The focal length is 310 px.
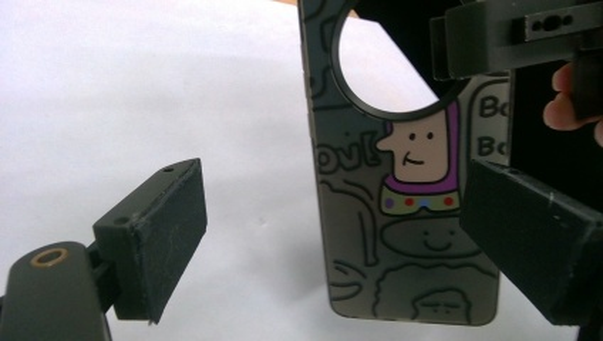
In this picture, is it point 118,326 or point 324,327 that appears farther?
point 324,327

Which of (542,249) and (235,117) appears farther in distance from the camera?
(235,117)

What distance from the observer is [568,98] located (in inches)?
5.46

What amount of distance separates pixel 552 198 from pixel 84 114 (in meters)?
0.22

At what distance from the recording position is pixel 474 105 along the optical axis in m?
0.12

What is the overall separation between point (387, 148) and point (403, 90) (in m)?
0.34

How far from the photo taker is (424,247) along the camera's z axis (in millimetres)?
140

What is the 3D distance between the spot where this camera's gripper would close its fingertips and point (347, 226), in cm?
3.8

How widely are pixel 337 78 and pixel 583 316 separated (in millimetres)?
103

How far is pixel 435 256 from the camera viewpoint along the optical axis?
0.462 ft

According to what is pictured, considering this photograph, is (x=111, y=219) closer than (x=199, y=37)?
Yes

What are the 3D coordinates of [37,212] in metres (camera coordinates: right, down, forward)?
(-0.123, 0.020, 0.144)

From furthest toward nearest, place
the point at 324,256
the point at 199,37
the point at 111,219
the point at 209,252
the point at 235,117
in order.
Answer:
the point at 199,37 → the point at 235,117 → the point at 209,252 → the point at 324,256 → the point at 111,219

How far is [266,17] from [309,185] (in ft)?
0.72

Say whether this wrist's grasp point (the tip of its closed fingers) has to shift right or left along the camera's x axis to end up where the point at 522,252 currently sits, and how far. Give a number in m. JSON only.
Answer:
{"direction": "right", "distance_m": 0.044}

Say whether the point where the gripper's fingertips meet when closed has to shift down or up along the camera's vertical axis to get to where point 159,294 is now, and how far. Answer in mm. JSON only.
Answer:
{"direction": "down", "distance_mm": 23}

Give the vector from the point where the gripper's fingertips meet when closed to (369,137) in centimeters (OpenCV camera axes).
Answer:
(1.8, -2.0, 1.6)

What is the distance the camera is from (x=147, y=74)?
0.722 ft

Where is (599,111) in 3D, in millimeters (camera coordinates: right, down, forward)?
(133, -26, 136)

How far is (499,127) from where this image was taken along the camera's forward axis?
0.393ft

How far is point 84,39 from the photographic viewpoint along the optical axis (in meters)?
0.21

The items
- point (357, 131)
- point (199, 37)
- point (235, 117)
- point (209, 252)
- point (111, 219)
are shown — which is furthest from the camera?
point (199, 37)

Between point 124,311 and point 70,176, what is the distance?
0.408ft

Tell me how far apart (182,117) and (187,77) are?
0.04 m

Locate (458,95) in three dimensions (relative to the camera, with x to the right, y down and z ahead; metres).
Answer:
(0.061, -0.029, 0.119)

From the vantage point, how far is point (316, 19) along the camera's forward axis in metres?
0.12

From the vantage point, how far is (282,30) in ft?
1.16
